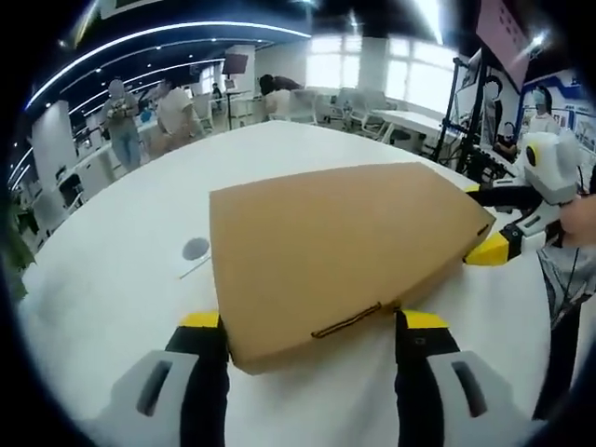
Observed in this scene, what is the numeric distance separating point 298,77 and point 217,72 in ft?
7.642

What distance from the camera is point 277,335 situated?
0.281 ft

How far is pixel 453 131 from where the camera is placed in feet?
4.482

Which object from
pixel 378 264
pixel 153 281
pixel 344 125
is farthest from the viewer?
pixel 344 125

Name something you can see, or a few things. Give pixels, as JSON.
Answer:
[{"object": "white table", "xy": [112, 279]}]

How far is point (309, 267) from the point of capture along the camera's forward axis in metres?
0.117

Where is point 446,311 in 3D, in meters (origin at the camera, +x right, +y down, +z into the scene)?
(0.163, 0.101, 0.175)

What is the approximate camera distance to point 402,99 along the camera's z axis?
333.3 centimetres

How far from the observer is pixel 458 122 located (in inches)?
41.55

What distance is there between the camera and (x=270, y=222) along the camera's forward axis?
14.5 cm

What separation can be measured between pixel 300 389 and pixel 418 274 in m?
0.133

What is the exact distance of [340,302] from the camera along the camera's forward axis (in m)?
0.100

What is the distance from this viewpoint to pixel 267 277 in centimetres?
11.1

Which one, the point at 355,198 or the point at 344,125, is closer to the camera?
the point at 355,198

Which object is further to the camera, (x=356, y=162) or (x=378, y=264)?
(x=356, y=162)

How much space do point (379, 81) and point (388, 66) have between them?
1.551ft

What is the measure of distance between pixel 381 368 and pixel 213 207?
211mm

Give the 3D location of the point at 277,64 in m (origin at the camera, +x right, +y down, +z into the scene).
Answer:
(-0.958, -4.845, 4.344)
